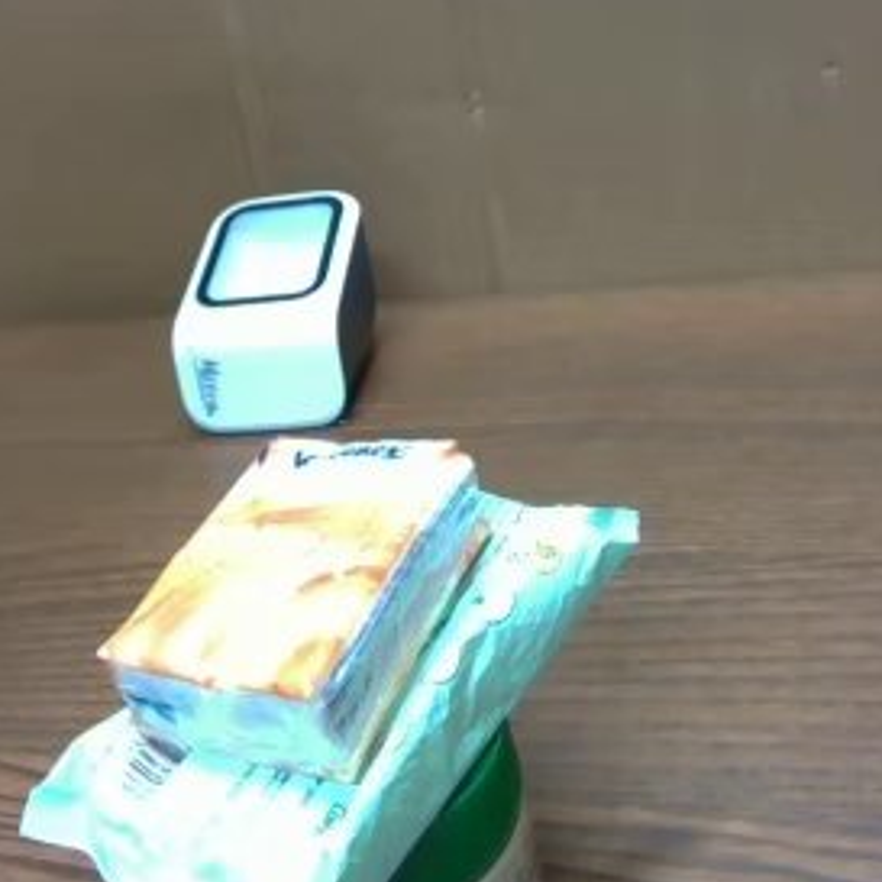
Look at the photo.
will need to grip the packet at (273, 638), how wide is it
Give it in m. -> 0.054 m
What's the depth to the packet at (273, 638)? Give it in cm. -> 19.4 cm
